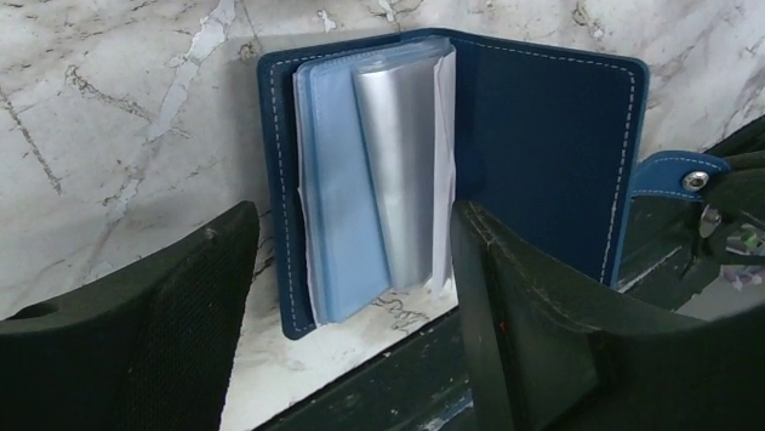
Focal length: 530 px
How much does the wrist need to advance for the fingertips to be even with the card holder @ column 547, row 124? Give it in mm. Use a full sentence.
Moving straight along its axis, the tool tip reaches the level of the card holder @ column 547, row 124 after 29 millimetres.

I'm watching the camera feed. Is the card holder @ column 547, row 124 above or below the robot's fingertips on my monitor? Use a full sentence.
In the picture, the card holder @ column 547, row 124 is above the robot's fingertips.

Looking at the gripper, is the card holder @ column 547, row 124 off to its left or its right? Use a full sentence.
To line up with the card holder @ column 547, row 124, the gripper must shift right.

